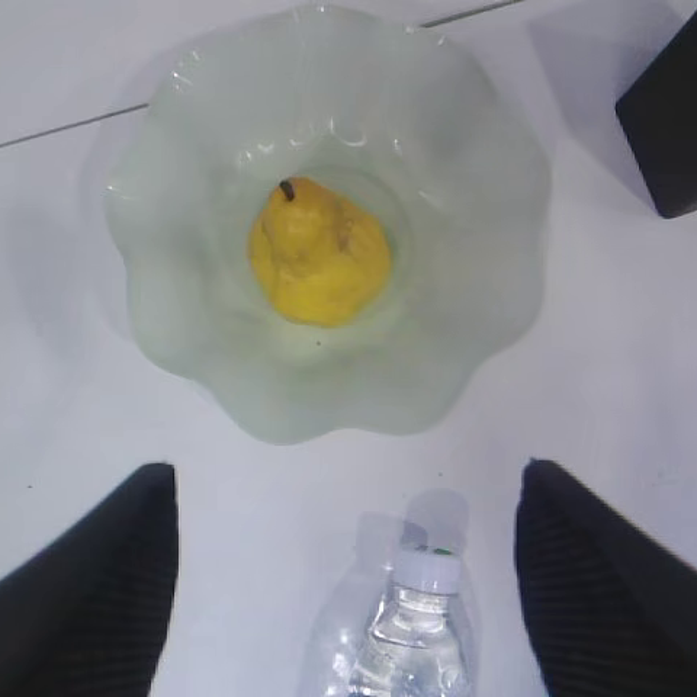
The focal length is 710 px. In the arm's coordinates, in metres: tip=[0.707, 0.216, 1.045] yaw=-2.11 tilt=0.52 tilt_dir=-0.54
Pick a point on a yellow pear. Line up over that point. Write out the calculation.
Yellow pear: at (318, 247)
Spot straight below the gripper: (337, 459)
Error right in the image ≈ -0.010 m
Error up in the image ≈ 0.098 m
Image right, in the arm's axes = (cos(yaw), sin(yaw)) = (cos(-2.11), sin(-2.11)) = (-0.513, -0.858)
Image up, in the arm's axes = (-sin(yaw), cos(yaw)) = (0.858, -0.513)
Move = error right · image right + error up · image up = -0.010 · (-0.513, -0.858) + 0.098 · (0.858, -0.513) = (0.089, -0.042) m
Goal = tip + move = (0.707, 0.216) + (0.089, -0.042) = (0.796, 0.174) m
Distance to move = √(0.089² + (-0.042)²) = 0.098 m
Lined up to begin with (within 0.02 m)? 0.098 ≥ 0.02, so no
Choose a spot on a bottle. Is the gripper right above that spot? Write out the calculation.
Bottle: at (411, 657)
Spot straight below the gripper: (337, 459)
Error right in the image ≈ 0.039 m
Error up in the image ≈ -0.098 m
Image right, in the arm's axes = (cos(yaw), sin(yaw)) = (cos(-2.11), sin(-2.11)) = (-0.513, -0.858)
Image up, in the arm's axes = (-sin(yaw), cos(yaw)) = (0.858, -0.513)
Move = error right · image right + error up · image up = 0.039 · (-0.513, -0.858) + (-0.098) · (0.858, -0.513) = (-0.104, 0.017) m
Goal = tip + move = (0.707, 0.216) + (-0.104, 0.017) = (0.603, 0.233) m
Distance to move = √((-0.104)² + 0.017²) = 0.105 m
Lined up (within 0.02 m)? 0.105 ≥ 0.02, so no
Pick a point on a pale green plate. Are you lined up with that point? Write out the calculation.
Pale green plate: at (359, 102)
Spot straight below the gripper: (337, 459)
Error right in the image ≈ 0.010 m
Error up in the image ≈ 0.192 m
Image right, in the arm's axes = (cos(yaw), sin(yaw)) = (cos(-2.11), sin(-2.11)) = (-0.513, -0.858)
Image up, in the arm's axes = (-sin(yaw), cos(yaw)) = (0.858, -0.513)
Move = error right · image right + error up · image up = 0.010 · (-0.513, -0.858) + 0.192 · (0.858, -0.513) = (0.160, -0.107) m
Goal = tip + move = (0.707, 0.216) + (0.160, -0.107) = (0.867, 0.109) m
Distance to move = √(0.160² + (-0.107)²) = 0.192 m
Lined up (within 0.02 m)? 0.192 ≥ 0.02, so no
